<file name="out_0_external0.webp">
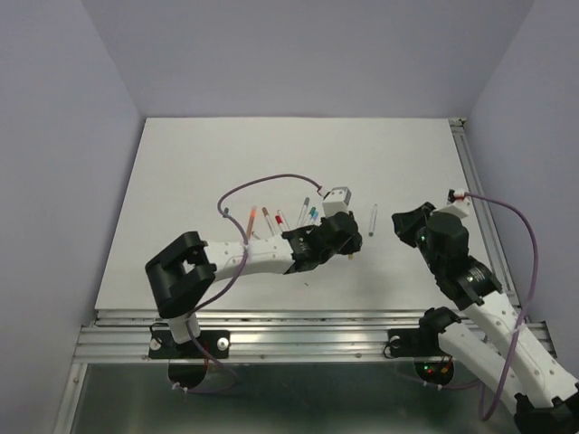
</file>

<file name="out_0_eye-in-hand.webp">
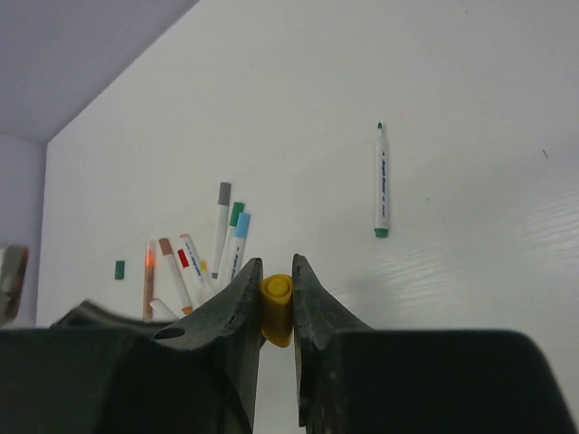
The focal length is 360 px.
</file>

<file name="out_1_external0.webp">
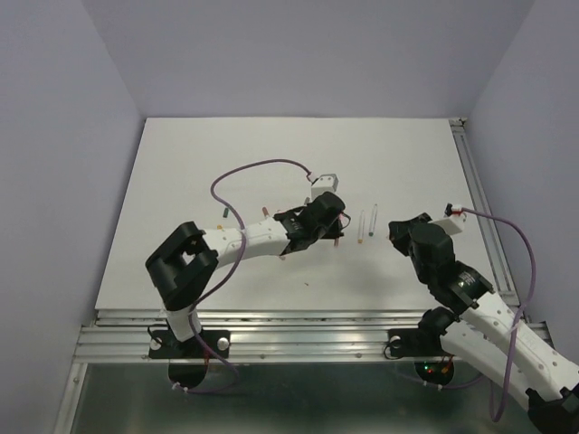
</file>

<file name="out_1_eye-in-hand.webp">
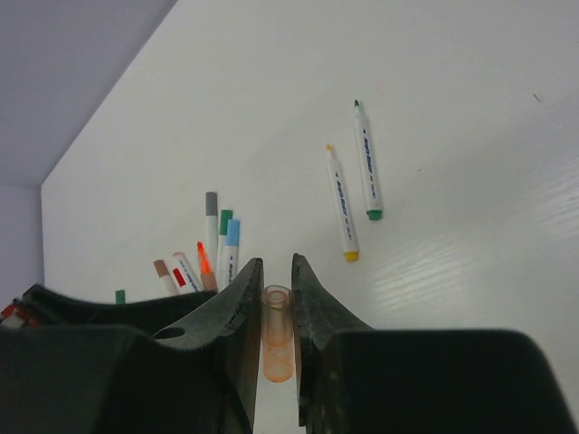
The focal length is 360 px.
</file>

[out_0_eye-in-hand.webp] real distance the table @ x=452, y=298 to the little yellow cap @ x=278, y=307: 8.5 in
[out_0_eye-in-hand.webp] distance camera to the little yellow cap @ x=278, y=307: 4.8 in
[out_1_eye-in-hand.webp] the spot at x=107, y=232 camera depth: 24.3 in
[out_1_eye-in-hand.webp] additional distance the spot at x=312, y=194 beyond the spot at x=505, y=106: 3.9 in
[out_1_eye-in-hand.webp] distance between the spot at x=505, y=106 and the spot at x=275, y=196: 8.7 in
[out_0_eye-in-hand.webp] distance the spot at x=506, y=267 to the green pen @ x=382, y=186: 4.8 in
